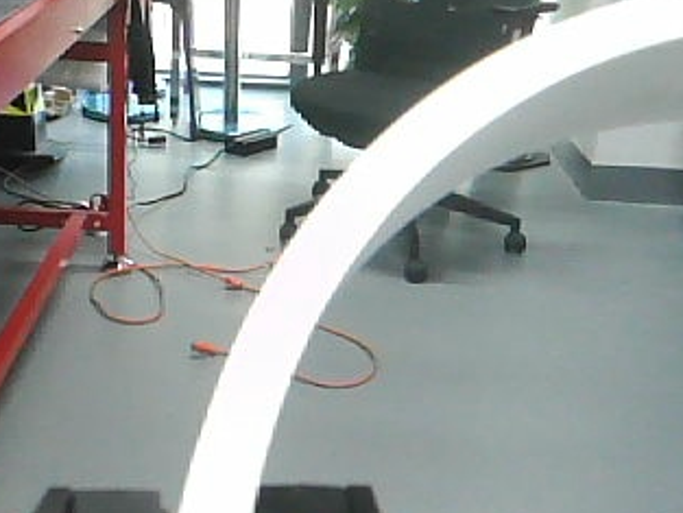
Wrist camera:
What is the distance between the spot at pixel (x=90, y=415) and the spot at pixel (x=653, y=321), measured point to point?
a: 0.48 meters b: 1.36 meters c: 0.81 meters
-> b
I want to know how far the spot at pixel (x=86, y=376) is from the camera.
a: 2.16 meters b: 0.94 meters c: 3.28 meters d: 1.42 meters
-> a
Which has the larger depth value, the spot at pixel (x=653, y=321) or the spot at pixel (x=465, y=396)?
a: the spot at pixel (x=653, y=321) b: the spot at pixel (x=465, y=396)
-> a
how far between the spot at pixel (x=86, y=376) and the spot at pixel (x=465, y=396)
a: 0.77 meters b: 0.42 meters
-> a
How far is the spot at pixel (x=420, y=468) from where the picture was taken?
a: 6.19 meters b: 3.50 meters c: 1.98 meters
-> c
distance camera the spot at pixel (x=422, y=18)
a: 1.95 meters b: 5.06 meters c: 8.16 meters d: 3.14 meters
-> d
Can you tell me whether the spot at pixel (x=90, y=415) or the spot at pixel (x=219, y=169) is closer to the camera?
a: the spot at pixel (x=219, y=169) b: the spot at pixel (x=90, y=415)
-> b
Estimate the true distance between the spot at pixel (x=422, y=18) and the spot at pixel (x=219, y=169).
a: 0.79 meters b: 0.36 meters
-> a
